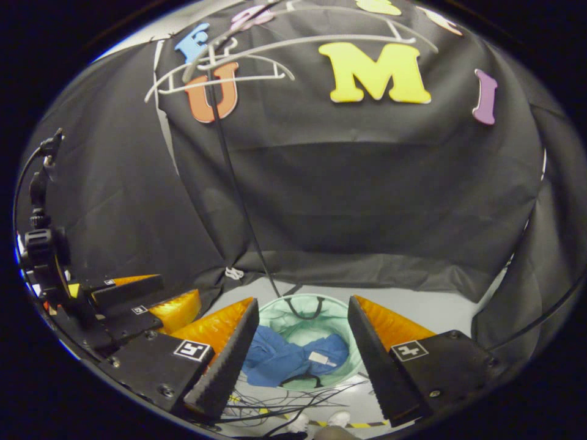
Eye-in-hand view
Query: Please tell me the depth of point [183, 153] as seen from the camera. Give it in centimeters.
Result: The depth is 56.9 cm.
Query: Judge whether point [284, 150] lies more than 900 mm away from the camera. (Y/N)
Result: N.
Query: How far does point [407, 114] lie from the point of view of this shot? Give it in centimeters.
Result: Estimated at 40.5 cm.
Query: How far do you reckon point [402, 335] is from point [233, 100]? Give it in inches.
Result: I'd say 26.6 in.
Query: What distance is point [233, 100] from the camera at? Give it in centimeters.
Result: I'd estimate 47.7 cm.
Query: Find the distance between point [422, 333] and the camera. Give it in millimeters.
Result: Point [422, 333] sits about 79 mm away.
